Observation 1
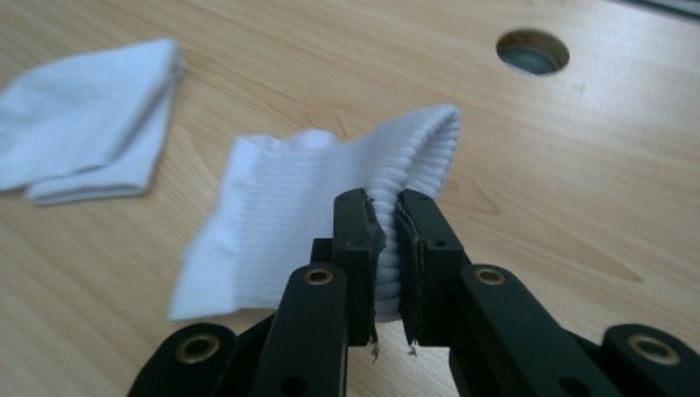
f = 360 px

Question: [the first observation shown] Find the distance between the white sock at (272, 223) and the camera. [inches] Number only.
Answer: 7.3

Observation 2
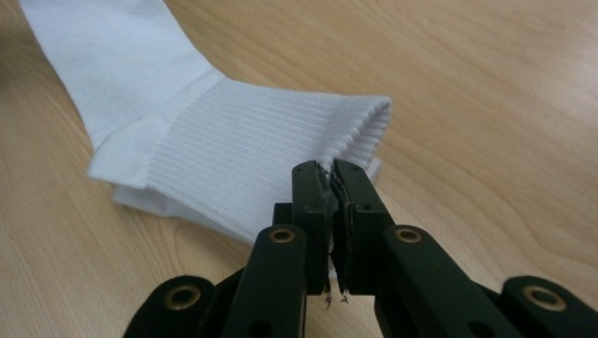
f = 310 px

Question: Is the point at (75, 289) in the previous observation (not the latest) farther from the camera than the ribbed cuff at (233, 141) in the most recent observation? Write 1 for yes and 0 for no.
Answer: 1

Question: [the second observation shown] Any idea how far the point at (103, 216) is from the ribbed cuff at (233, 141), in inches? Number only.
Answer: 4.0

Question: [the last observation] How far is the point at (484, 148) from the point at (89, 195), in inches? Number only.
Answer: 9.6

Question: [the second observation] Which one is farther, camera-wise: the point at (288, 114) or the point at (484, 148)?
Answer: point at (484, 148)

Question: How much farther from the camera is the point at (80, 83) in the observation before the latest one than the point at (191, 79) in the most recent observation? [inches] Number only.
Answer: 1.5

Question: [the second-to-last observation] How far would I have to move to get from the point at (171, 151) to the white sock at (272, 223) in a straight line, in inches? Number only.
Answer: 3.7

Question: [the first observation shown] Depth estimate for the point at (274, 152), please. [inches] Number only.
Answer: 8.2

